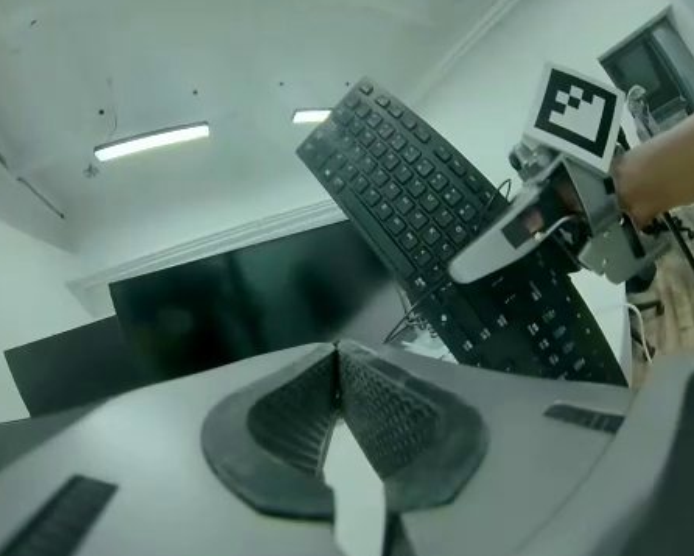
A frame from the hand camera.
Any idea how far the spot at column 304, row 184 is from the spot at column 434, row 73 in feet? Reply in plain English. Estimated: 8.9 ft.
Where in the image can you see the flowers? I can't find the flowers in this picture.
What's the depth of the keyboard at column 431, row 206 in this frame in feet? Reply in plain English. Depth: 0.7 ft.
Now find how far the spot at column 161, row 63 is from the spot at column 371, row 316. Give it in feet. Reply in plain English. The distance is about 9.5 ft.
